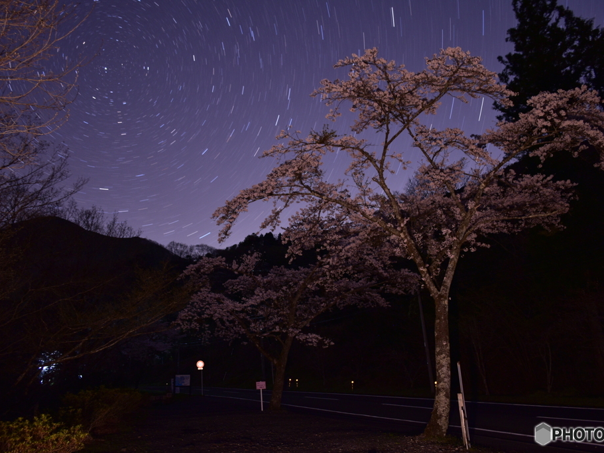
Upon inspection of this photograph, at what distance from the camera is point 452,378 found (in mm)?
30045

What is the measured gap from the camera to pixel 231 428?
518 inches

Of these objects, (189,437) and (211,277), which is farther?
(211,277)

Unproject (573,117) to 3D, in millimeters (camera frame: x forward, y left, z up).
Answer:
(11832, -7363, 2961)

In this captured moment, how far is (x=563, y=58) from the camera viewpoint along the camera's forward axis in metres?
25.6

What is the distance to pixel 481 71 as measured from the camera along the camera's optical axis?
10.3 m

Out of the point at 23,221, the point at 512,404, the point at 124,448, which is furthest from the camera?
the point at 512,404

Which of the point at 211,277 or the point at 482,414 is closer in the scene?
the point at 482,414

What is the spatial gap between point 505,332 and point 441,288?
18.7 meters

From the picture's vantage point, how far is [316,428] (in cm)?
1336

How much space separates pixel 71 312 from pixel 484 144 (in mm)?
13885

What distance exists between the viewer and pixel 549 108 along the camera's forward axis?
35.0 ft

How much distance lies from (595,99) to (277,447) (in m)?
11.2

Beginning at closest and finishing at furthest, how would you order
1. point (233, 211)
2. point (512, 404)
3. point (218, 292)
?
point (233, 211)
point (512, 404)
point (218, 292)

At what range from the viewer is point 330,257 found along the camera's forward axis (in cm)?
1720

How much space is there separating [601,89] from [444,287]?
20.8m

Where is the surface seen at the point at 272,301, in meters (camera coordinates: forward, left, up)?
(22.68, 1.48, -3.83)

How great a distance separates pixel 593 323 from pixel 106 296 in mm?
23931

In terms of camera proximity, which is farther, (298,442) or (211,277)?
(211,277)

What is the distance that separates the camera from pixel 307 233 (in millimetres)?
14390

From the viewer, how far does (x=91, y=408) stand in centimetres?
1357

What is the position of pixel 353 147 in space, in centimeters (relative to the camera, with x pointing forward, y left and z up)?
(1154, -134, 206)

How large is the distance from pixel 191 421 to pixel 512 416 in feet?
37.1
